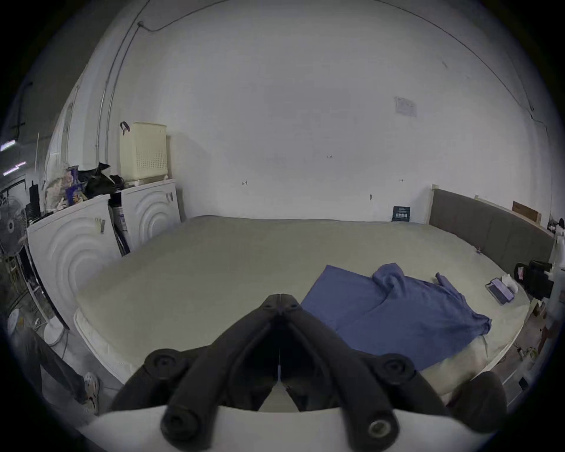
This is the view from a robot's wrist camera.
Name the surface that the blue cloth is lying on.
The beige mattress
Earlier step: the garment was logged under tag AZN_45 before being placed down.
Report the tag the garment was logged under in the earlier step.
The garment was logged under tag AZN_45.
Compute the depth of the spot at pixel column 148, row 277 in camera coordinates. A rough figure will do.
0.49m
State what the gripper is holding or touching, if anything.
The gripper isn't holding anything.
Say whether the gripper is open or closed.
Closed
